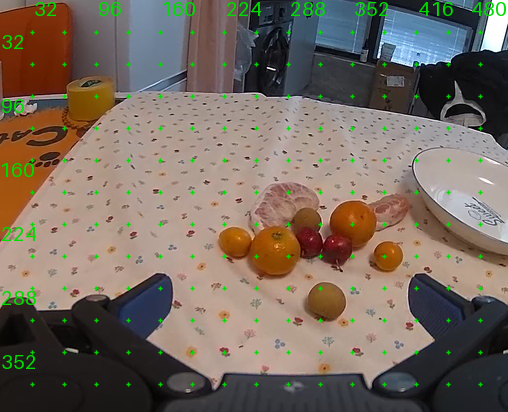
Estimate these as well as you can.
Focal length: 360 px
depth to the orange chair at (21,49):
35.3 in
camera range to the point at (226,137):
18.8 in
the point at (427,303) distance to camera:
4.4 in
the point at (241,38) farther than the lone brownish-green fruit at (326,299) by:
48.9 in
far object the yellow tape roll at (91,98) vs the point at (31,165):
the yellow tape roll at (91,98)
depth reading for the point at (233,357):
8.8 in
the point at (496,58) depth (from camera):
42.9 in
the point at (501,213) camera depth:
14.7 in
